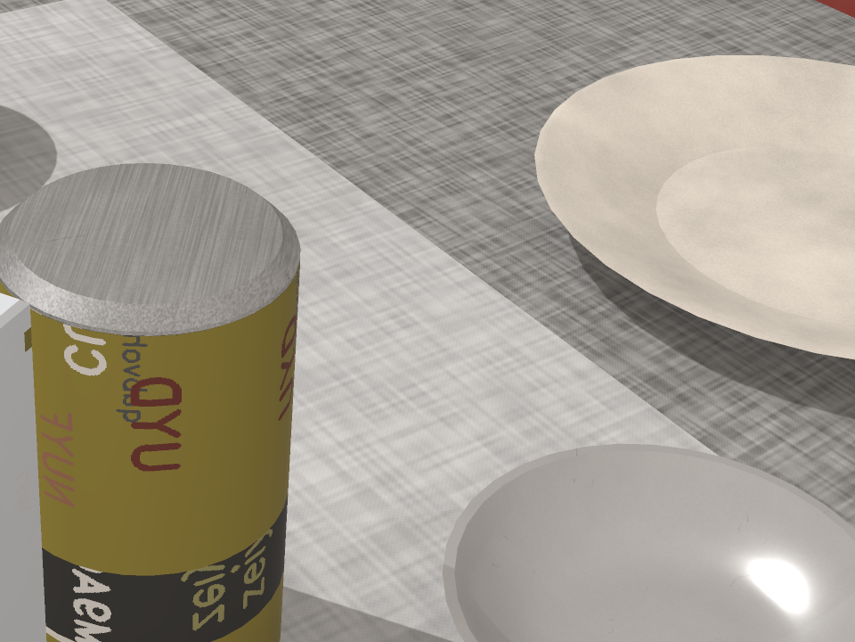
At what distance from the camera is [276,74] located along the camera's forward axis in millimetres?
717

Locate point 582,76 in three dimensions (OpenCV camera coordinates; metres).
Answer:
(0.065, -0.103, 0.740)

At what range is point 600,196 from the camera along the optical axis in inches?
24.82

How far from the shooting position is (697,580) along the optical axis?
476 millimetres

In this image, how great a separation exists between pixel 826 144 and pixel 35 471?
1.731ft

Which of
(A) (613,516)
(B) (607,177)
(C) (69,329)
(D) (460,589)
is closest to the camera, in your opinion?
(C) (69,329)

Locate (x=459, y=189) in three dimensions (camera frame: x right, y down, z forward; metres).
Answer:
(0.012, -0.049, 0.651)

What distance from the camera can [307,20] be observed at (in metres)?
0.76

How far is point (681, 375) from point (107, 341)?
0.839 feet

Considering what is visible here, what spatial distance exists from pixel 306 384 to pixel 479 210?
127mm

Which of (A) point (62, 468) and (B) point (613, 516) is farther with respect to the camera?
(B) point (613, 516)

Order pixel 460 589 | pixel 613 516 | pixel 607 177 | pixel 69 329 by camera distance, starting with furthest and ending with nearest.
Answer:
pixel 607 177
pixel 613 516
pixel 460 589
pixel 69 329

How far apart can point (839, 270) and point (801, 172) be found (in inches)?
2.77

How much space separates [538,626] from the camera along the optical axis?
45.6 centimetres

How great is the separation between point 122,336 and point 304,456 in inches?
6.52

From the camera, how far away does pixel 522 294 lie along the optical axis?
59.5 centimetres

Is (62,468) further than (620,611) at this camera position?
No

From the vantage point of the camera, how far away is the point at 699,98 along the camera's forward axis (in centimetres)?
70.0

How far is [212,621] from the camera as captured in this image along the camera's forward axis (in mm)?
404

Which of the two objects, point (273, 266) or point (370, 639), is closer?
point (273, 266)

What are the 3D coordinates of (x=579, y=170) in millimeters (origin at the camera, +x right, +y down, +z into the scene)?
(55, -55, 639)

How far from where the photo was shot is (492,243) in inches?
24.45

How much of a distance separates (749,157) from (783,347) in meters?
0.12
